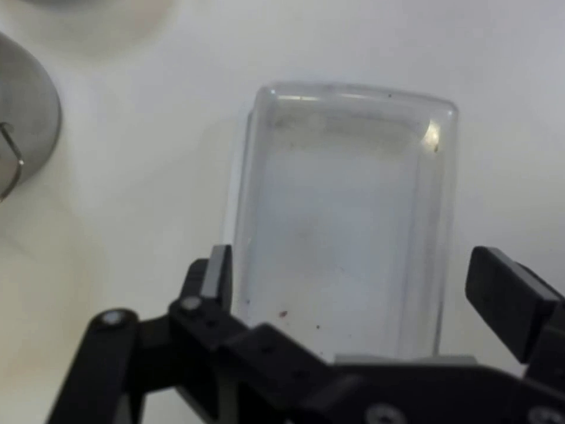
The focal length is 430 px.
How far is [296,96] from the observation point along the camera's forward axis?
23.2 cm

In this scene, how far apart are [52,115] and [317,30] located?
148 millimetres

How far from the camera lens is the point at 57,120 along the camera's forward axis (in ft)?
0.76

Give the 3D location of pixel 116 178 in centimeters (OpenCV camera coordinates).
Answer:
(-9.0, -1.8, 23.2)

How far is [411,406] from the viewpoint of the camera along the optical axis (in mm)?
83

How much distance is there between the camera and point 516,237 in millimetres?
233

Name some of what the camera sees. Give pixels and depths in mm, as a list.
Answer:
- box [346,224]: 230 mm

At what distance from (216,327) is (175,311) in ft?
0.04

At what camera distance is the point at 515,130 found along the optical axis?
23.5 cm

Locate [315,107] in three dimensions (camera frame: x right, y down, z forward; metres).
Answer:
(0.017, -0.056, 0.232)

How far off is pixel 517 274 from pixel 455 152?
11.2 cm

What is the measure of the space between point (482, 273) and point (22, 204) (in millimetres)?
227

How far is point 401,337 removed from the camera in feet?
0.75

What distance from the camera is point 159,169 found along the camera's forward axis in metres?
0.23

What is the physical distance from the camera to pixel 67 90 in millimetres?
233
